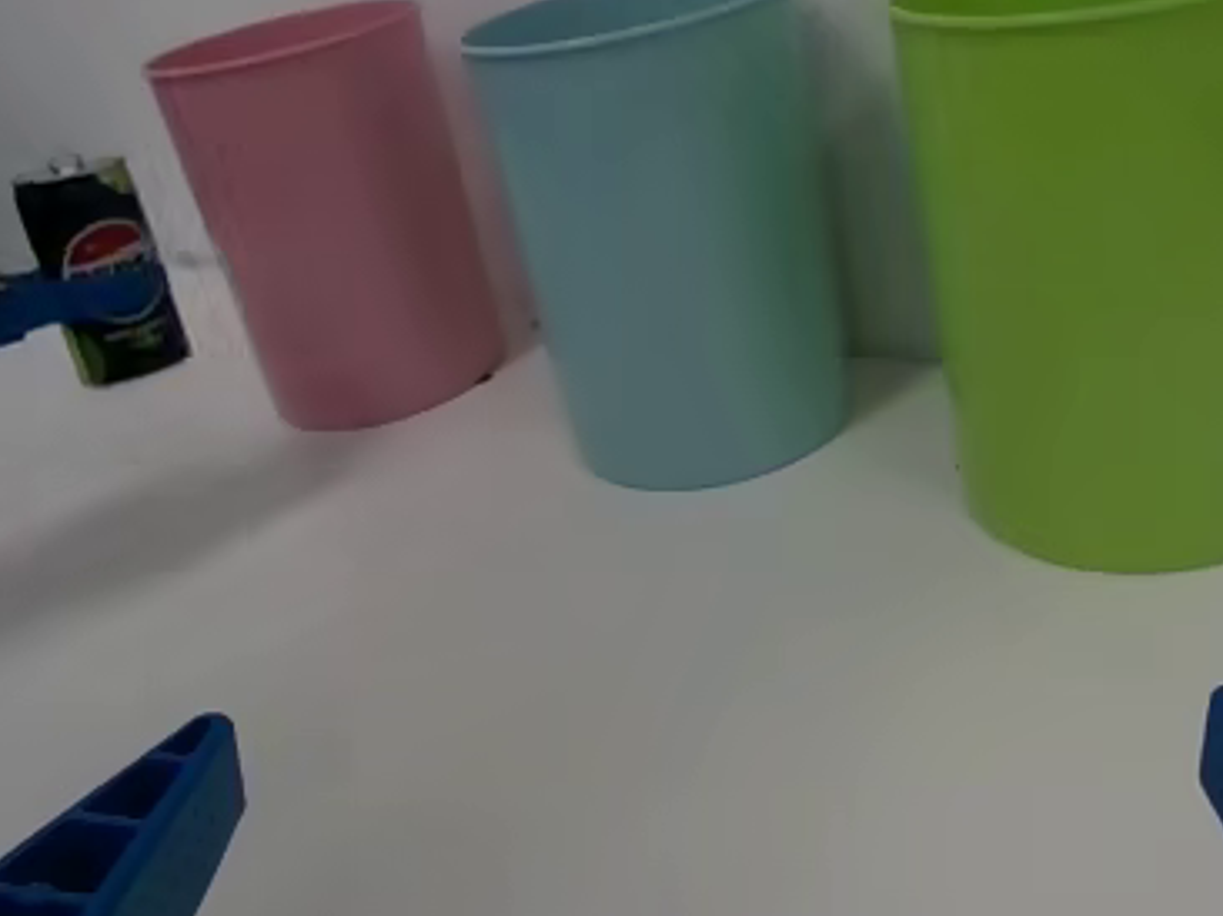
longest dimension the pink bin
Use cm. No need to be exact.
Answer:
27
What's the distance from my viewpoint to the pink bin, in cm? No need to be exact.
Answer:
72
The pink bin: how wide, in cm? No need to be exact.
Answer:
15
